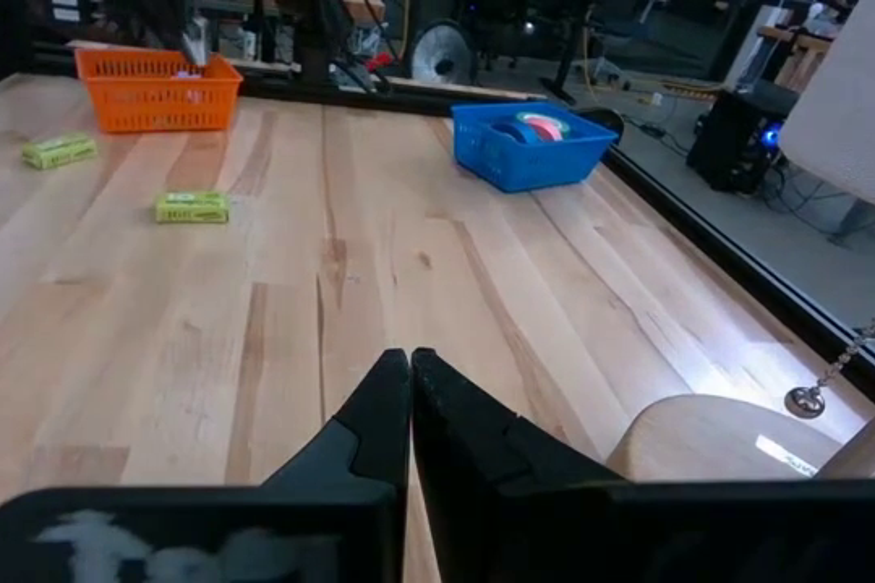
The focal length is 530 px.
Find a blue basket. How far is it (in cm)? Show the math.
Location: (522, 167)
Opposite edges: (454, 150), (611, 142)
Size in pixels = √((611 − 454)² + (150 − 142)²) = 157 px
Physical size ≈ 16.1 cm
Distance = focal length × physical size ÷ size in pixels = 530 × 16.1 ÷ 157 = 54.4 cm
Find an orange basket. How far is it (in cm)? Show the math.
Location: (148, 99)
Opposite edges: (89, 90), (237, 90)
Size in pixels = 237 − 89 = 148 px
Physical size ≈ 13.8 cm
Distance = focal length × physical size ÷ size in pixels = 530 × 13.8 ÷ 148 = 49.4 cm
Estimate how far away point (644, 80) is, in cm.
379.0
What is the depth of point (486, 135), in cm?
52.3
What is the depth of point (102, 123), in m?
0.513
